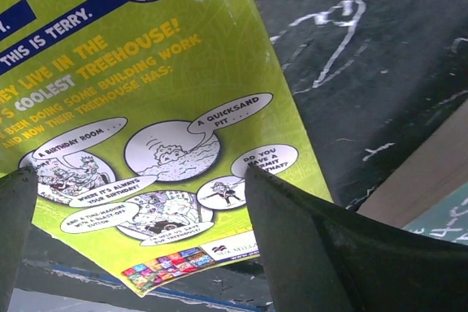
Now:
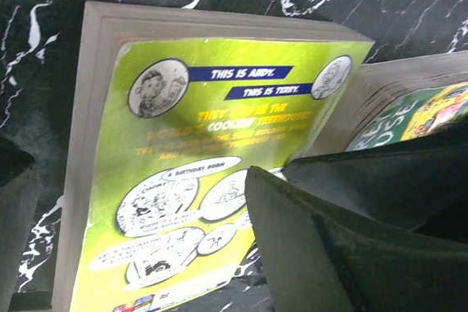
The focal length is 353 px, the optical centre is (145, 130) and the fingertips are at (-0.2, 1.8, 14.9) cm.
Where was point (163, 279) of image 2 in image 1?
[192, 235]
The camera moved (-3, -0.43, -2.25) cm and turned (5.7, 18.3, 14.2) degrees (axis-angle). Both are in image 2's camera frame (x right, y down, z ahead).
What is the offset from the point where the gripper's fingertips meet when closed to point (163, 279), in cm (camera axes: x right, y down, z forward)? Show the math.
Same point in image 1: (192, 235)
Lens distortion: small
Without the rotation = (192, 235) rotated by (-5.7, -18.3, -14.2) degrees = (109, 273)
Disparity in x = 109 − 163 = -54 px
Pixels from centre = 109 − 145 = -36 px
Depth = (focal length × move right − pixels from centre × move ahead) ÷ disparity = (353 × (-3) − (-36) × (-2.25)) ÷ (-54) = (-1059 − 81) ÷ (-54) = -1140 ÷ (-54) = 21.1 cm
Right of the camera = (x − centre x) × depth ÷ focal length = (163 − 145) × 21.1 ÷ 353 = 1.1 cm
Down from the camera = (y − centre y) × depth ÷ focal length = (279 − 130) × 21.1 ÷ 353 = 8.9 cm
Offset = (right, down, depth) − fingertips = (1.1, 8.9, 21.1) − (-0.2, 1.8, 14.9) = (1.3, 7.1, 6.2) cm
Would the fingertips close on that exact spot? no
